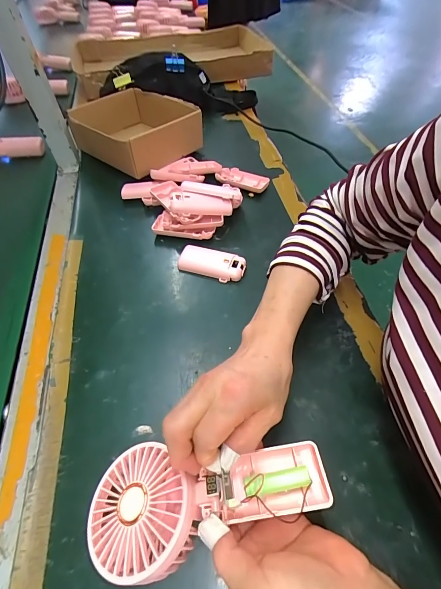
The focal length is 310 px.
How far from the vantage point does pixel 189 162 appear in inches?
23.58

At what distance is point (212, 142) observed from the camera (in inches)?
26.80

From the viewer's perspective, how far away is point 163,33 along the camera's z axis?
47.15 inches

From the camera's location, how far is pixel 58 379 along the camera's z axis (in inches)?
13.64

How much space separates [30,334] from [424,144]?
0.45m

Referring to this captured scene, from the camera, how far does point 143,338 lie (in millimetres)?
379

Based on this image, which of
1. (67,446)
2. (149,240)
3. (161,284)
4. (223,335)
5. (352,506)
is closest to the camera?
(352,506)

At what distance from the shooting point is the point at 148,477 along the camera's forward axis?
0.786 feet

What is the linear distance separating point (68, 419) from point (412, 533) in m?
0.33

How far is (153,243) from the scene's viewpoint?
492mm

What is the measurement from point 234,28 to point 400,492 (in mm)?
1326

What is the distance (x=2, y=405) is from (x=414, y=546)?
16.44 inches

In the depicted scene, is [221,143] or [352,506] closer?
[352,506]

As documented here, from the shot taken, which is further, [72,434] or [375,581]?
[72,434]

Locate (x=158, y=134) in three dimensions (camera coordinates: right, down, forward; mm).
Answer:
(-116, -302, 589)

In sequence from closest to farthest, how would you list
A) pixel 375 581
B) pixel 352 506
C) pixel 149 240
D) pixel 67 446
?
pixel 375 581
pixel 352 506
pixel 67 446
pixel 149 240

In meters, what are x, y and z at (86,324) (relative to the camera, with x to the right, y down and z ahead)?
(-0.169, 0.037, 0.393)

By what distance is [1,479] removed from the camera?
0.946 feet

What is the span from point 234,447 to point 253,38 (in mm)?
1360

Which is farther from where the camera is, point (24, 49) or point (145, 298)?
point (24, 49)

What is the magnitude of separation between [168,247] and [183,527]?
1.202 feet

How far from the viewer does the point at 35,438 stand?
30.8 centimetres

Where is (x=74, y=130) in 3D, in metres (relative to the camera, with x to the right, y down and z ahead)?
(-0.291, -0.327, 0.625)
